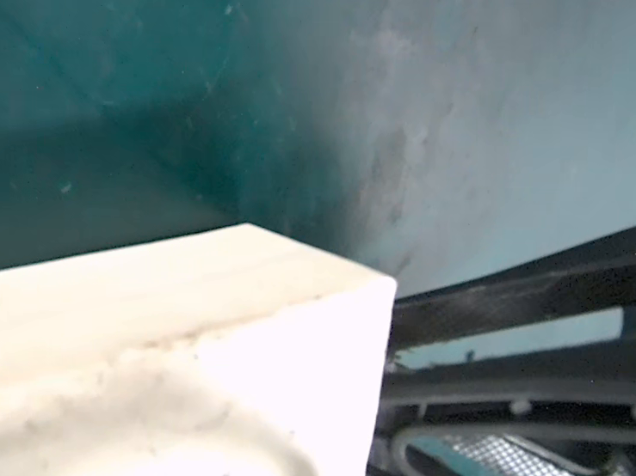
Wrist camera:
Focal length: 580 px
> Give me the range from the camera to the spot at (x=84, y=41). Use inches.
Close to 3.4 in.
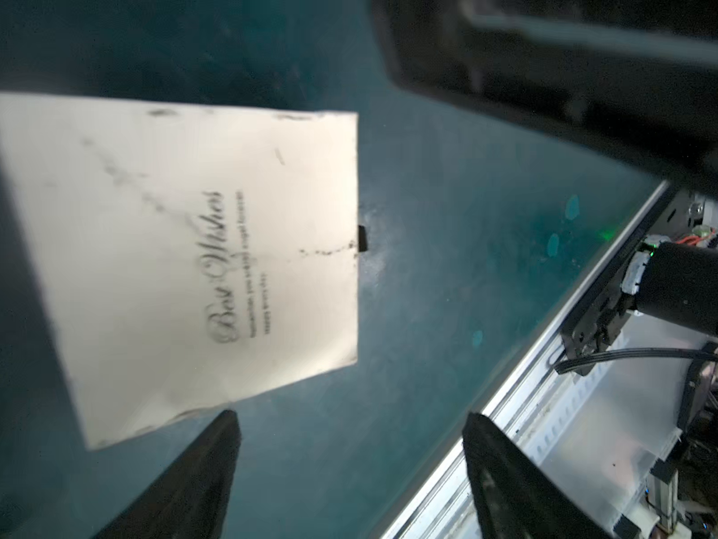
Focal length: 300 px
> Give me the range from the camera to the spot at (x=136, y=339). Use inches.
Close to 3.0 in.
